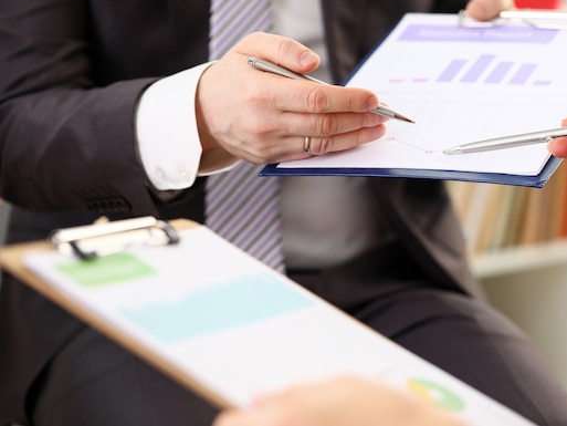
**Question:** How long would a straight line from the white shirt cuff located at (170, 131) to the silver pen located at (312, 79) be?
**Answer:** 12.7 centimeters.

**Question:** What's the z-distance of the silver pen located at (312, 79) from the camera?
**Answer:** 110.1 centimeters.

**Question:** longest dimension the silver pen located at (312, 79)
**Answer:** 13.0 centimeters.

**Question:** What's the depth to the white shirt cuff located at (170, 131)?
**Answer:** 114.9 centimeters.

